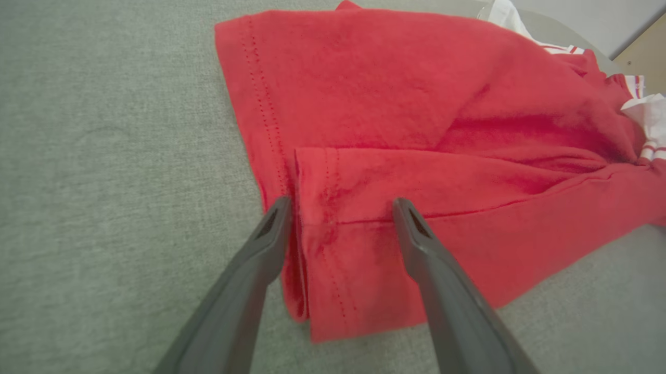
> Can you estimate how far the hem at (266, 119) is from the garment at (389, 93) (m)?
0.064 meters.
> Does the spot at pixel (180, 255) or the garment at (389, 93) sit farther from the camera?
The garment at (389, 93).
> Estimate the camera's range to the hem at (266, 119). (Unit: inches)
4.7 inches.
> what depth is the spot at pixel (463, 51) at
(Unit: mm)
137 millimeters.
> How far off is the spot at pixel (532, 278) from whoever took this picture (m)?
0.134 meters.
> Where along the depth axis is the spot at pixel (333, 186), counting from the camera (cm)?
10.7 centimeters.
